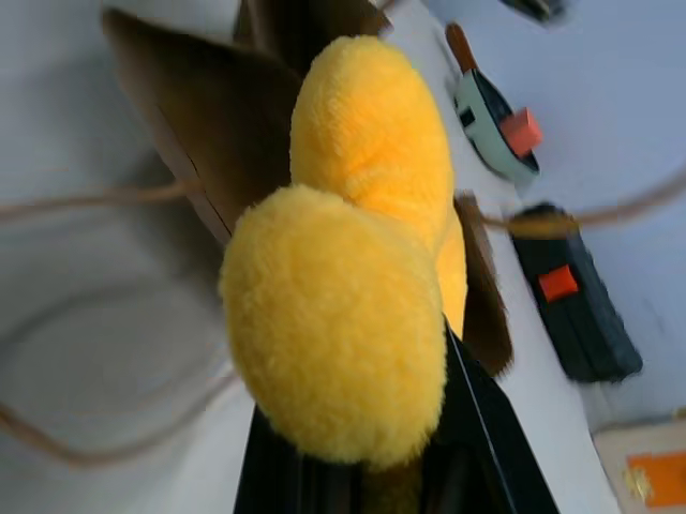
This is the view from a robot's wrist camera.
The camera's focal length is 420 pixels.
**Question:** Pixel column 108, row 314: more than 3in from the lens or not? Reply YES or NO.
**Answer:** YES.

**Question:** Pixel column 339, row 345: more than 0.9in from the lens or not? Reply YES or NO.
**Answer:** YES.

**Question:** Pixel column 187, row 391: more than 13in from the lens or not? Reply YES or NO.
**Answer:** NO.

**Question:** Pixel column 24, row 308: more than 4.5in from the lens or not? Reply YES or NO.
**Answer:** YES.

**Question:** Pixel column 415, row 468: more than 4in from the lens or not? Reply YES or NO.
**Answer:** NO.

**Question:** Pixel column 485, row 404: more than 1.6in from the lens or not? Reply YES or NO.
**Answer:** YES.

